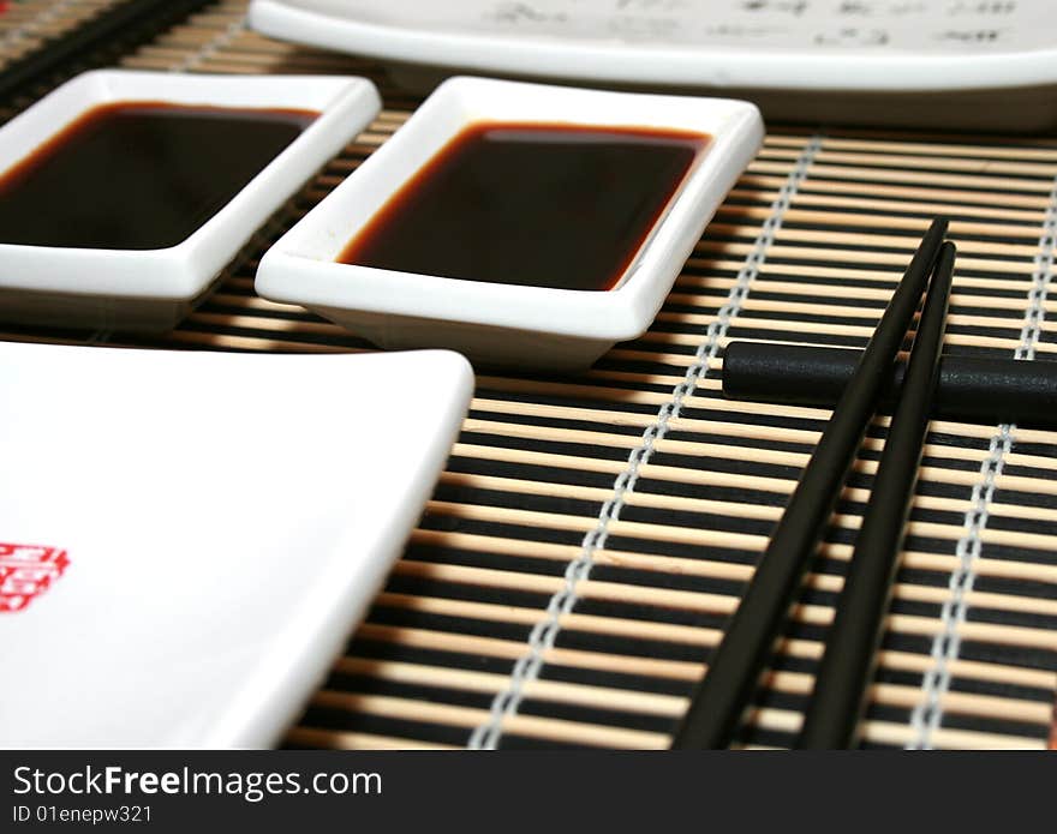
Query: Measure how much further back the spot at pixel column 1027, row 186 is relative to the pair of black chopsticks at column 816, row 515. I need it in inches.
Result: approx. 5.3 inches
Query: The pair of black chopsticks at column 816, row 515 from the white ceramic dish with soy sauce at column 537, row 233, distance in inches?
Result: approx. 4.6 inches
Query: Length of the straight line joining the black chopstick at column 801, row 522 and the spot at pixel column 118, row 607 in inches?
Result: approx. 4.7 inches
